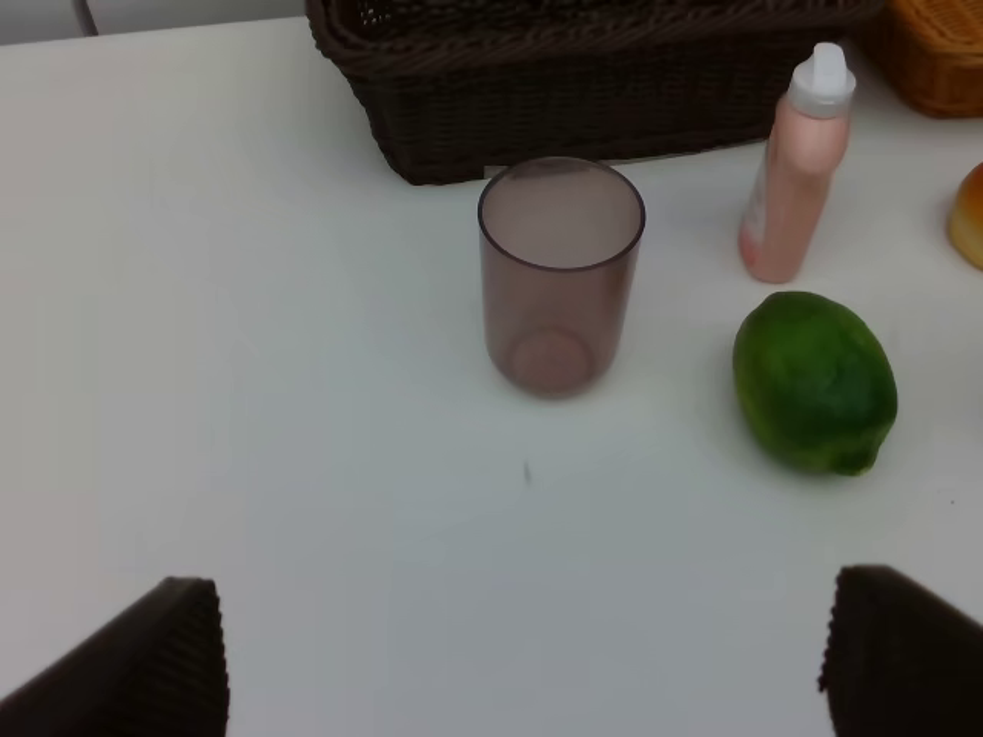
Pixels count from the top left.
The arm nudges the pink bottle at (797,171) directly toward the cup. In which image direction does the pink bottle at (797,171) move, left or right?

Left

If a cursor that belongs on the cup sat on the pink bottle at (797,171) instead, which way would it be off, right or left?

Right

